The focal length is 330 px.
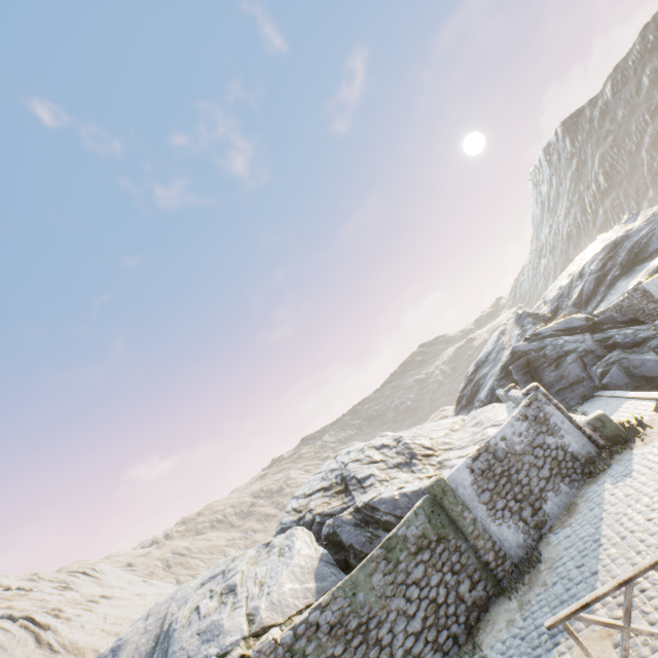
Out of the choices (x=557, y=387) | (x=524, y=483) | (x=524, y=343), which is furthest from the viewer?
(x=524, y=343)

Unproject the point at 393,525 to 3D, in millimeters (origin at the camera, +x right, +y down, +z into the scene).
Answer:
(2339, 7167, 11977)

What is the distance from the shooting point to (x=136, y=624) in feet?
43.6

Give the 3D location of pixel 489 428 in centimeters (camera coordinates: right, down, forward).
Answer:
(876, 540, 1791)

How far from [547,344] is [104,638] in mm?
41210

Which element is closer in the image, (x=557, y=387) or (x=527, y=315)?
(x=557, y=387)

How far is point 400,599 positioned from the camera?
8.98 metres

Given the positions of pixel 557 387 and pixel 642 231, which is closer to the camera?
pixel 557 387

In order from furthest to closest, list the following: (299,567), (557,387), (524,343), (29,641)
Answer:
(29,641) → (524,343) → (557,387) → (299,567)

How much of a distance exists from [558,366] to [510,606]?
15765 millimetres

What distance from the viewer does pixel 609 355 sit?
18.1 metres

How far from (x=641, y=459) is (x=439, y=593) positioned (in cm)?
741

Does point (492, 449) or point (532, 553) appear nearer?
point (532, 553)

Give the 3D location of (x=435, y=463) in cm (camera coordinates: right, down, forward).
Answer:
(563, 710, 1741)

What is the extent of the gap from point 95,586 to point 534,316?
243 feet

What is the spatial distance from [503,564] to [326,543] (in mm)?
7296

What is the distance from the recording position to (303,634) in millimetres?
8367

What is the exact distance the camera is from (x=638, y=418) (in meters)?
12.5

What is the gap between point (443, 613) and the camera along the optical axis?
29.4ft

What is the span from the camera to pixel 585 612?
684 centimetres

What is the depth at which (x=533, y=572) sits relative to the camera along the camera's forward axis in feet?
30.0

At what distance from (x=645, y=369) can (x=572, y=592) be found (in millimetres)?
14547

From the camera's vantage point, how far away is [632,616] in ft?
19.9
